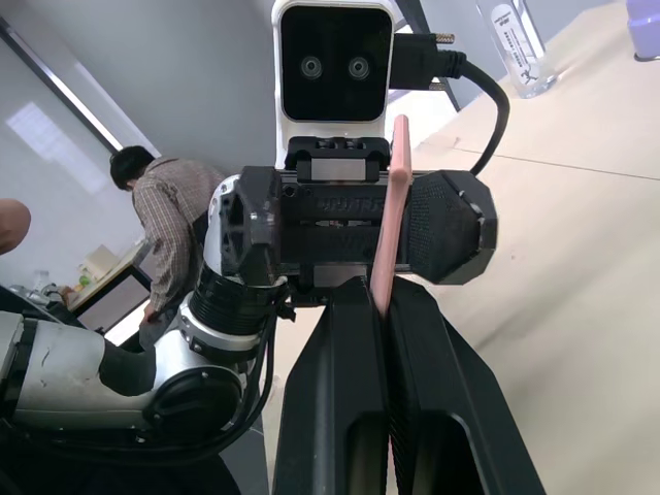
> Between the pink strap near (392, 216) and the spot at pixel (249, 262), how far is it, in cm? Answer in JSON.
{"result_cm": 4.7}
> How much farther off is the spot at pixel (131, 409) than the pink strap near (392, 216), in cm? Answer in JSON.
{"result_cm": 19.5}
> Does the spot at pixel (249, 262) lie farther from the camera than the spot at pixel (295, 227)? Answer in JSON.
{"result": false}
